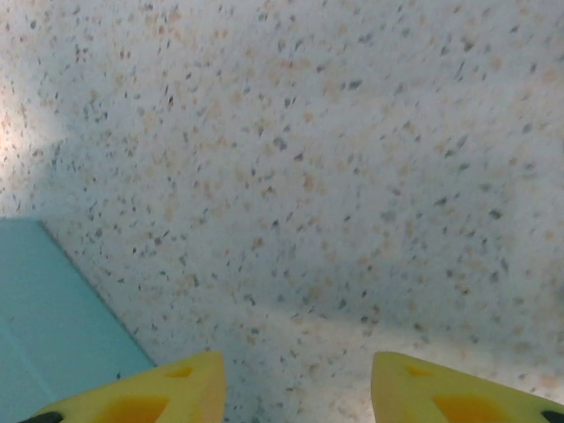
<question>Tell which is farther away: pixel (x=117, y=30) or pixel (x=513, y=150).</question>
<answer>Pixel (x=117, y=30)</answer>
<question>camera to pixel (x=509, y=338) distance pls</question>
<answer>4.0 in</answer>
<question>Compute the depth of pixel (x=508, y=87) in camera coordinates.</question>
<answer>3.9 in</answer>
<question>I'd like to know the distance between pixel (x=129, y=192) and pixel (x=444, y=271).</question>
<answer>4.4 in</answer>
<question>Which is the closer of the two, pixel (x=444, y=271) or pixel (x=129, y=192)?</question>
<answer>Pixel (x=444, y=271)</answer>
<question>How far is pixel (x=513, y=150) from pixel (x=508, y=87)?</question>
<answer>0.6 in</answer>
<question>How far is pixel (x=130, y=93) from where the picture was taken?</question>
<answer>5.8 in</answer>
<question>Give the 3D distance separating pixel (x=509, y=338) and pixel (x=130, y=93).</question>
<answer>5.8 in</answer>
